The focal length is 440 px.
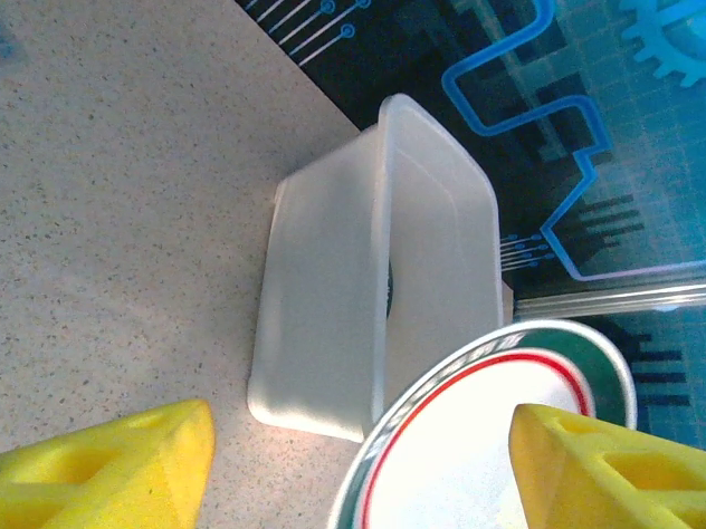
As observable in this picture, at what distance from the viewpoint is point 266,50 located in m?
0.534

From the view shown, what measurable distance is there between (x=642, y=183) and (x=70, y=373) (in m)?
0.764

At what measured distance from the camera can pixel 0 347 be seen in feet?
0.951

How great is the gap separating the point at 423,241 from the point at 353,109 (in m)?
0.223

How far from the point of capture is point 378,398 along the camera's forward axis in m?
0.302

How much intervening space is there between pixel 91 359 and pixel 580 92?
0.608 m

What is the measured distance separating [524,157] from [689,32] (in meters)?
0.237

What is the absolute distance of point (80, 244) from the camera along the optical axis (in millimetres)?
339

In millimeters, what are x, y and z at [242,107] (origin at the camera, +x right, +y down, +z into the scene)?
(-124, -177, 489)

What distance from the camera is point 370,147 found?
15.62 inches

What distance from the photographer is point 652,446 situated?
69mm

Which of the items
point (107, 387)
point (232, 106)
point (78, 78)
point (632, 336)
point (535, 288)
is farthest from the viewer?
point (535, 288)

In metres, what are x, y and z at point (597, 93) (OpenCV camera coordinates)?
(0.308, -0.216, 0.543)

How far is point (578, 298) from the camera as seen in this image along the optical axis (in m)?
0.972

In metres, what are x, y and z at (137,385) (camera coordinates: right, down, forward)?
(-0.175, 0.099, 0.353)

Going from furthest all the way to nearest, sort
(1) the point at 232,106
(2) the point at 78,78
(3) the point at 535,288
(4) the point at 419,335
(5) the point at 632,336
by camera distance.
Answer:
(3) the point at 535,288
(5) the point at 632,336
(4) the point at 419,335
(1) the point at 232,106
(2) the point at 78,78

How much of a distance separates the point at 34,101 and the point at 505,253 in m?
0.801

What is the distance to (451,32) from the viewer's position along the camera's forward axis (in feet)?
1.666

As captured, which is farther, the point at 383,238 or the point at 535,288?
the point at 535,288

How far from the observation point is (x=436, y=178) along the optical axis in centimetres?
52.8

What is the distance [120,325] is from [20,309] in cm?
6.8

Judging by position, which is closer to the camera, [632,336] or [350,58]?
[350,58]
